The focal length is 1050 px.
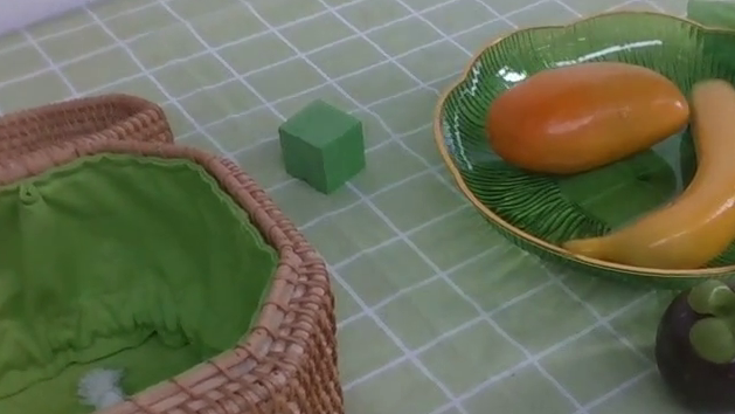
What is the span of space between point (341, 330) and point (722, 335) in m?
0.201

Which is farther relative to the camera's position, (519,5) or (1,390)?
(519,5)

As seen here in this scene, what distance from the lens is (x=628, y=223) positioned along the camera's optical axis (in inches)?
23.62

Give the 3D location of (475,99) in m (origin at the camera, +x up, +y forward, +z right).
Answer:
(0.065, 0.649, 0.066)

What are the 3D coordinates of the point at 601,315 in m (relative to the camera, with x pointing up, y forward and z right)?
(-0.058, 0.559, 0.126)

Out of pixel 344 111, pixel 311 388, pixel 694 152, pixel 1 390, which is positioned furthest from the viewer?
pixel 344 111

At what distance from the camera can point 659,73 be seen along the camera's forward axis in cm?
67.9

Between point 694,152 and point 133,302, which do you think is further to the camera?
point 694,152

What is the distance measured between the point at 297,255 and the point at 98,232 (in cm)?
12.2

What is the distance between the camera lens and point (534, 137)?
1.936ft

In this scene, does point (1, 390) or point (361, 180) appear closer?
point (1, 390)

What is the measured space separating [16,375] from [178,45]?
34.7cm

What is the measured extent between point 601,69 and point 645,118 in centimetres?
4.0

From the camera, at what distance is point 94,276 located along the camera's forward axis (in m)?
0.503

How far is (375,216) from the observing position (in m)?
0.631

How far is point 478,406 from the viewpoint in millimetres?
514

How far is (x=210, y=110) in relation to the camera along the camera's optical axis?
0.725 metres

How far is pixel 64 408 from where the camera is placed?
1.633ft

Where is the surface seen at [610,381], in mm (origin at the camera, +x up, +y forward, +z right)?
(-88, 521, 123)

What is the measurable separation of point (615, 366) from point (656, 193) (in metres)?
0.129

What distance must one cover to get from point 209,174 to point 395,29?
0.377 metres

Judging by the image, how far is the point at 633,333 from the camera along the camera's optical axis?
54.7 cm

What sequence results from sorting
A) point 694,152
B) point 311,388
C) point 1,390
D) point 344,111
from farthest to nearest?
1. point 344,111
2. point 694,152
3. point 1,390
4. point 311,388
